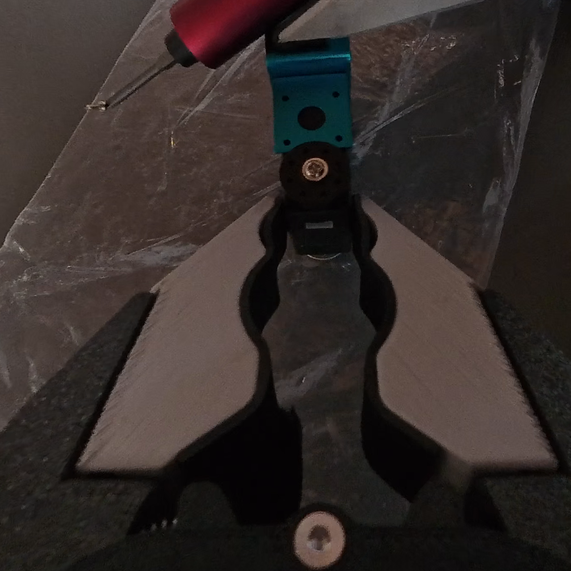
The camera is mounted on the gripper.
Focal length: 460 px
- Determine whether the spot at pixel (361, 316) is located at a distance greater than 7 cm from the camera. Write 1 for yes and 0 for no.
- 1
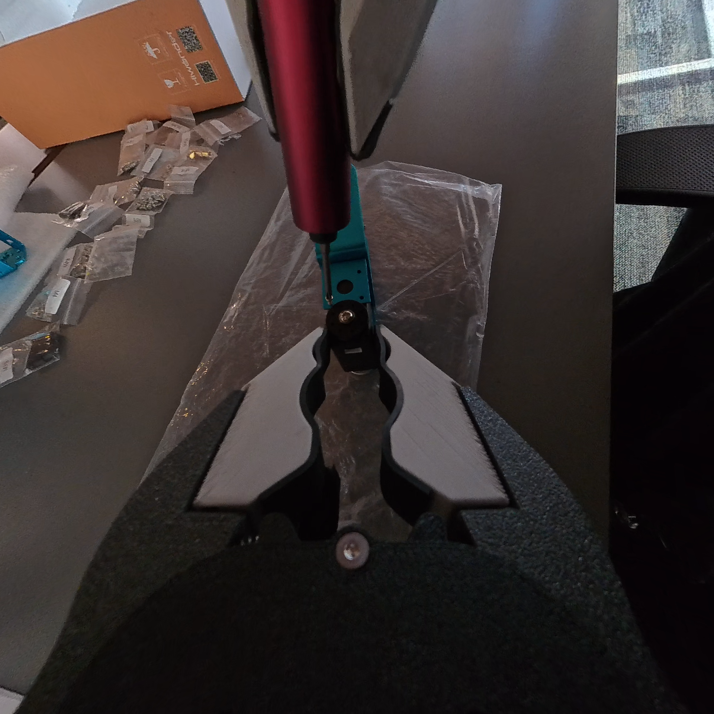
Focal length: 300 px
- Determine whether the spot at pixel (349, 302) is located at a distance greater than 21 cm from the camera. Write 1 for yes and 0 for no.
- 0
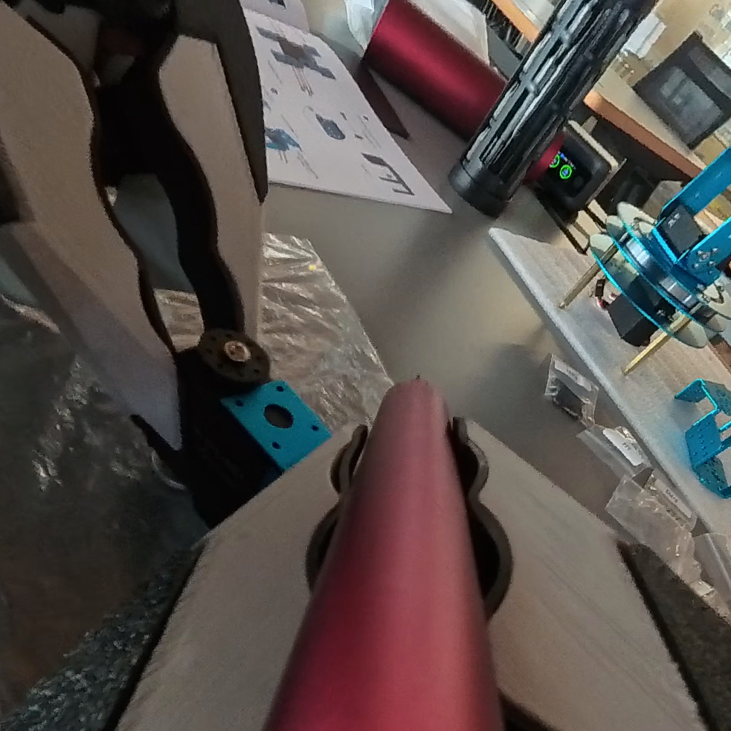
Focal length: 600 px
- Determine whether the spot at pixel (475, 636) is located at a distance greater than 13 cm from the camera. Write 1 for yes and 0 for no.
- 0
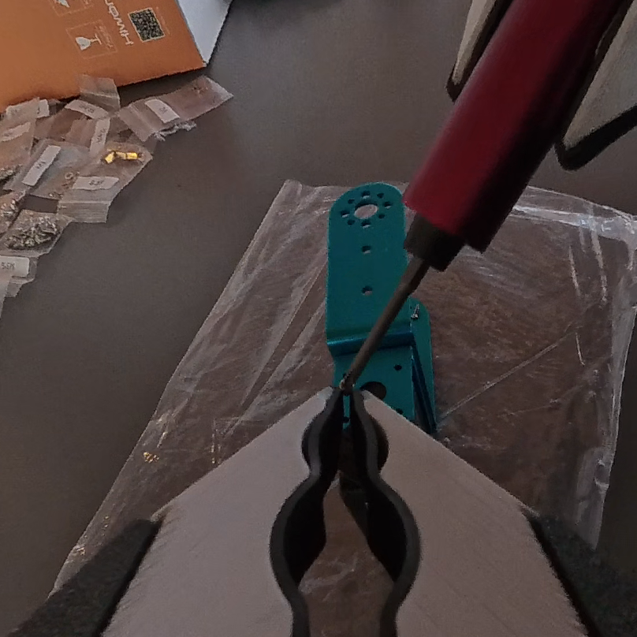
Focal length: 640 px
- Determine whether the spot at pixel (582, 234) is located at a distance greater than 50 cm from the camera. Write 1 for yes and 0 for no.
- 0
